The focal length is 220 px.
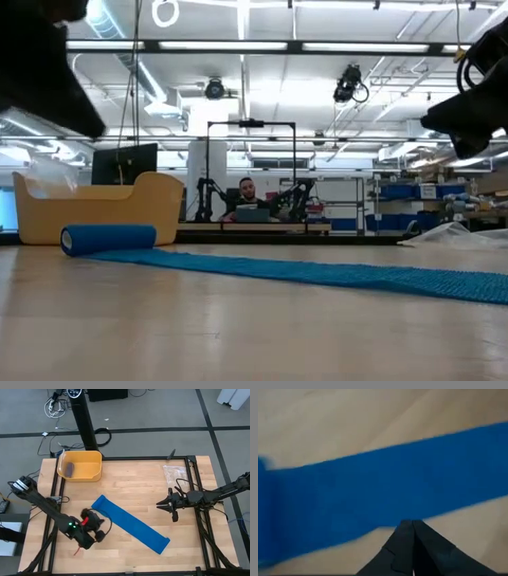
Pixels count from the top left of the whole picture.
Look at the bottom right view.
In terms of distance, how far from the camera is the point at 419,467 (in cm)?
26.7

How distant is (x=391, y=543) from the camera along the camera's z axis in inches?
3.00

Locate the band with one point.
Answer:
(431, 476)

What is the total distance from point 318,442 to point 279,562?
0.480 feet

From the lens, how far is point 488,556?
0.216 meters

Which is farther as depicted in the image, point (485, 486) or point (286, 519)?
point (485, 486)

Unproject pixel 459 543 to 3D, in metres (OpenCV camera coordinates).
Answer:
(0.080, 0.063, 0.221)

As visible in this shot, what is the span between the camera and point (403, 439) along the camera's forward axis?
0.289 meters

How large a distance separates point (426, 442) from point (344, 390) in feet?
0.482

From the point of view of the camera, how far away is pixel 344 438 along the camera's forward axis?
11.21 inches

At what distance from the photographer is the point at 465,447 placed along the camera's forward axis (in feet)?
0.939

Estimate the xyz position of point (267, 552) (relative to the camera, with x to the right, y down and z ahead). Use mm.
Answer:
(-100, 61, 192)

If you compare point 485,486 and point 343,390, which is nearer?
point 485,486

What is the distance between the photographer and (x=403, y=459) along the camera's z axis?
10.67 inches

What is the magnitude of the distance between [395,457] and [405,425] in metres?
0.055

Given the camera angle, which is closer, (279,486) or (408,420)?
(279,486)

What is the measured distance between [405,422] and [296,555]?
0.212 meters

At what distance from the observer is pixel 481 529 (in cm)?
23.0
